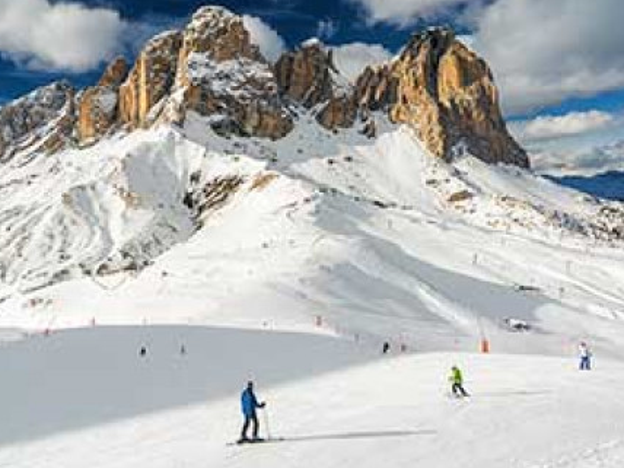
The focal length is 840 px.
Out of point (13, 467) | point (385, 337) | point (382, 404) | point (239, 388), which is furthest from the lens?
point (385, 337)

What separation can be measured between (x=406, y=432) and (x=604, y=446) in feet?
16.8

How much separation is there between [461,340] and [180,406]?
121 feet

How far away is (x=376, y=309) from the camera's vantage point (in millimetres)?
79636

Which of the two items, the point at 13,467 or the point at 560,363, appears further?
the point at 560,363

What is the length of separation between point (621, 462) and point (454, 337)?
1855 inches

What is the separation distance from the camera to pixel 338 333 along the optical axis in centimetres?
5415

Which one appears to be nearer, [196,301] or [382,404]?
[382,404]

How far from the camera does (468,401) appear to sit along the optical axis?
27.3 meters

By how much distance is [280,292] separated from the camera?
76.0 metres

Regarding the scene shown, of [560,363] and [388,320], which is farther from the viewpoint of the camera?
[388,320]

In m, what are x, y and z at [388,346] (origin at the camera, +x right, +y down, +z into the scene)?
(4.53, 6.68, 49.94)

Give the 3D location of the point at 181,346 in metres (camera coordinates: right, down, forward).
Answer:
(-6.78, 5.85, 43.37)

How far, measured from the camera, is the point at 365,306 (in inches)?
3149

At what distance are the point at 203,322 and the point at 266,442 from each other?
36.7m

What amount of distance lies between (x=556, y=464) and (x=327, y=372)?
66.7ft

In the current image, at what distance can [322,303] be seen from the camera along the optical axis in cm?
7433

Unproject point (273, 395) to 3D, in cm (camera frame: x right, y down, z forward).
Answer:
(-152, 637, 3289)

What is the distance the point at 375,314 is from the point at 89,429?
156ft

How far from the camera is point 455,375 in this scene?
28.5 m

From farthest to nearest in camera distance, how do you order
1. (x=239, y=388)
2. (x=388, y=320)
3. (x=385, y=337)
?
(x=388, y=320) → (x=385, y=337) → (x=239, y=388)

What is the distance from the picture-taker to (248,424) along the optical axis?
23.0 metres

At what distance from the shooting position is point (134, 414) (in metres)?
30.8
